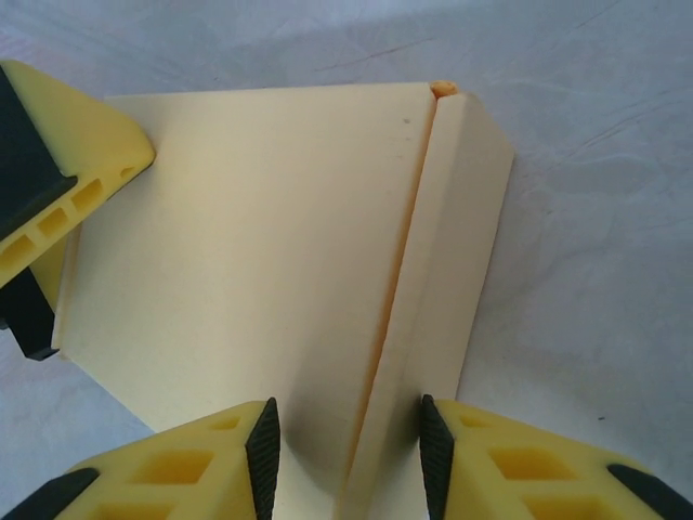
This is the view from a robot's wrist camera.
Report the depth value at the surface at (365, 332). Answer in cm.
Somewhere near 8.8 centimeters.

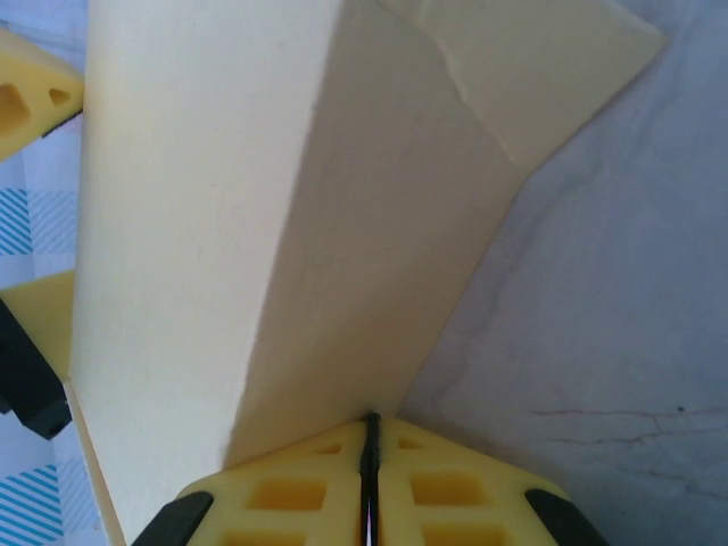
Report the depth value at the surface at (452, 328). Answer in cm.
Somewhere near 8.4 centimeters.

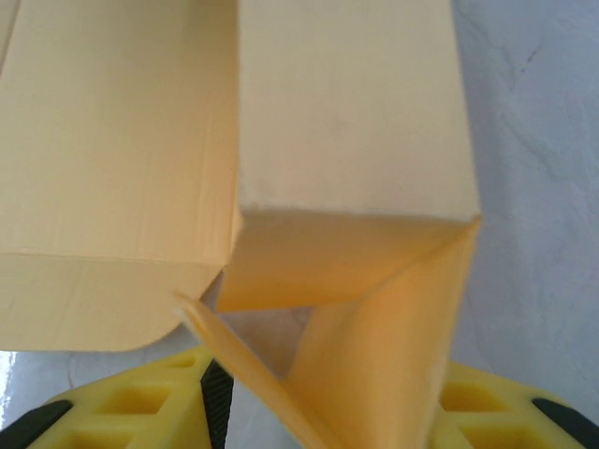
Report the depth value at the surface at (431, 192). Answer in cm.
Somewhere near 5.4 centimeters.

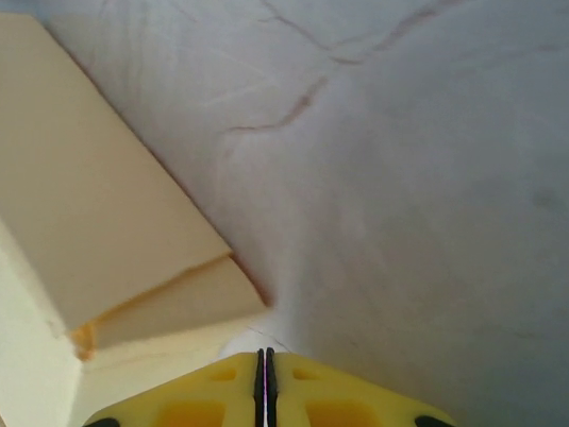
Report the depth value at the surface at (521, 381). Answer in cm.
Somewhere near 6.5 centimeters.

